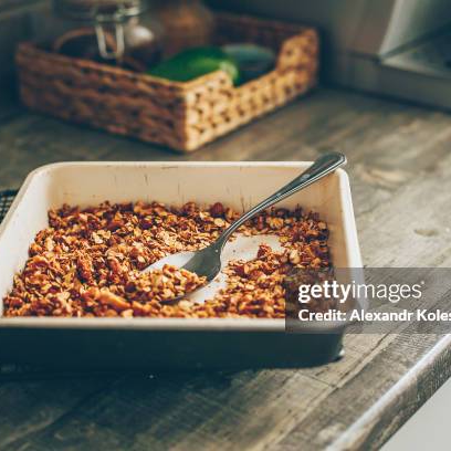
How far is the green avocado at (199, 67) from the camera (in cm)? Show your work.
Opposite edges: (149, 70), (239, 72)
True size ≈ 12.7 cm
Size in pixels = √((239 − 149)² + (72 − 70)²) = 90 px
Focal length ≈ 820 px
Depth = focal length × true size ÷ size in pixels = 820 × 12.7 ÷ 90 = 115.7 cm
